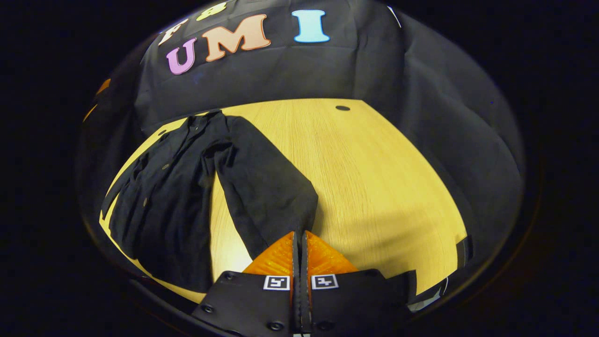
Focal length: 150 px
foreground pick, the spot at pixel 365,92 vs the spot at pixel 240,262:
the spot at pixel 240,262
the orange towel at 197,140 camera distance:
not in view
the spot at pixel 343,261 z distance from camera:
9.4 cm
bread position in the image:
not in the image
